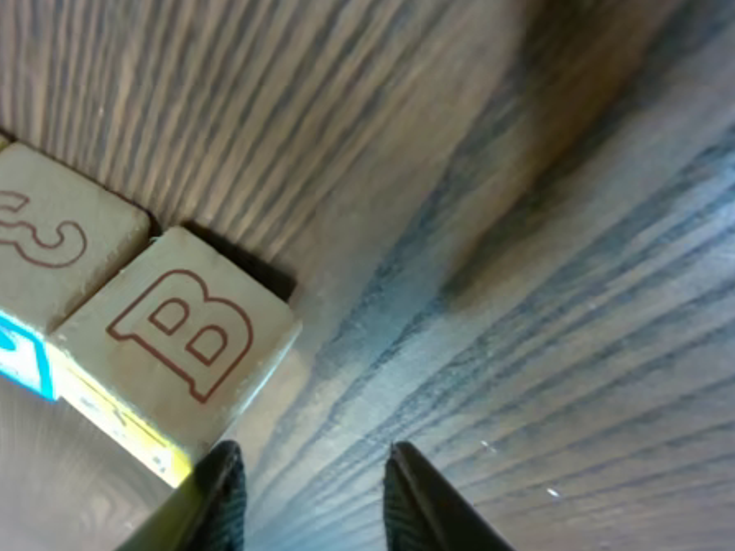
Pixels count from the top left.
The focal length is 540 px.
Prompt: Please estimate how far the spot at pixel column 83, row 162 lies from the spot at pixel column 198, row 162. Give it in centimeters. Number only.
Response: 2.6

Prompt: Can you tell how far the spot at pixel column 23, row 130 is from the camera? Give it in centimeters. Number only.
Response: 9.1

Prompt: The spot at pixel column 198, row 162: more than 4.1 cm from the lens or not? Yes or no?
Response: yes

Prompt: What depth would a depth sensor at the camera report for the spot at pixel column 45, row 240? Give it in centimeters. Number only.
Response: 8.6

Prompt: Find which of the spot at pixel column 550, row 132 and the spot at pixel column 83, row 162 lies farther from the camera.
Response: spot at pixel column 83, row 162

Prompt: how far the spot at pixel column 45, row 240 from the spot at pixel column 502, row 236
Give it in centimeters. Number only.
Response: 7.5

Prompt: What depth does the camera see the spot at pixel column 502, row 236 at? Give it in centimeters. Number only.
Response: 7.7

